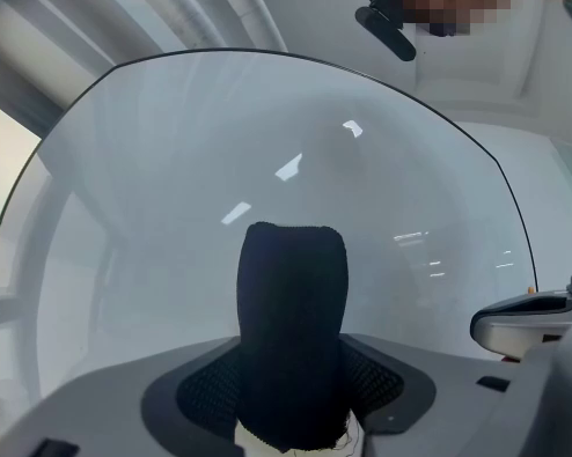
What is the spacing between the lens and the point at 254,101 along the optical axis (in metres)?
0.203

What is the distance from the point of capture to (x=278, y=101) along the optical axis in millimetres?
206

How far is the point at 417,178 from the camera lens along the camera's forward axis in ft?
0.621

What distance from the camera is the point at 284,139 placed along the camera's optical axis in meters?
0.182

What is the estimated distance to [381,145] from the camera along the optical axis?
201mm

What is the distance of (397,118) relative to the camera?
24.1cm

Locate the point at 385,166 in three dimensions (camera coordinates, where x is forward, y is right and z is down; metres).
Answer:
(0.186, 0.115, -0.077)

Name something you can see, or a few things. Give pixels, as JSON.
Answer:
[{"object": "eraser", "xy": [292, 325]}]

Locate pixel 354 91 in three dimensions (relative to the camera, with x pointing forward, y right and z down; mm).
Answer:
(250, 112, -236)

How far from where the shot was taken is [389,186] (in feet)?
0.577

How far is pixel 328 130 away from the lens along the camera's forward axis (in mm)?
195
